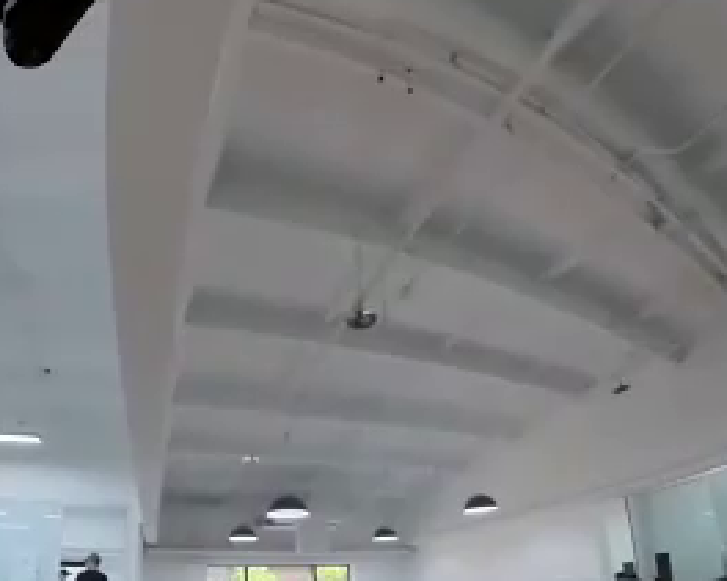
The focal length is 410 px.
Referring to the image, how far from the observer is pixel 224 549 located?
5.599m

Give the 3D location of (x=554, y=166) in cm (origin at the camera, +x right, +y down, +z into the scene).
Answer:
(128.5, -88.3, 294.5)

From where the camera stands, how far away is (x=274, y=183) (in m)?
2.877

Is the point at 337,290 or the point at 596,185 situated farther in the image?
the point at 337,290

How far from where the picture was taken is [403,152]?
9.239 feet

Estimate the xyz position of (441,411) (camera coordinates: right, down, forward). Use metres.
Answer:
(1.191, 1.710, 6.021)

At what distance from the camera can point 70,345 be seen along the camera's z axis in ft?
12.534

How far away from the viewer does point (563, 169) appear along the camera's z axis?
2963mm

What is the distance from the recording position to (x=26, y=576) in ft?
10.934

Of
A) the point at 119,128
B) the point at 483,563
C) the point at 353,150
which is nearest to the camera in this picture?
the point at 119,128

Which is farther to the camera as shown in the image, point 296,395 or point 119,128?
point 296,395

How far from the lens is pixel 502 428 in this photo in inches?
253.81

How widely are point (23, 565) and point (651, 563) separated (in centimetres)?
893.8

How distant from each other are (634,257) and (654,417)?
111.48 inches

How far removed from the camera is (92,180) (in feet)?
8.475

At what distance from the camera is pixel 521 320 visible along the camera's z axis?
15.042 feet

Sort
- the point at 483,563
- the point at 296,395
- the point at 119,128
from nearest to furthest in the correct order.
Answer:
the point at 119,128 < the point at 296,395 < the point at 483,563

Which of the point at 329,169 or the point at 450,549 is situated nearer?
the point at 329,169

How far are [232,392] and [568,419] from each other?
4984 millimetres

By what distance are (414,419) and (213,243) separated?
3.888 m

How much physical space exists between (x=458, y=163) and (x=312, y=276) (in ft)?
4.953

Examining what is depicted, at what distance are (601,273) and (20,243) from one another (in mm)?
4976

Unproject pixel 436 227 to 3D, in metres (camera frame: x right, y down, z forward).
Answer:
(0.550, -0.486, 3.361)
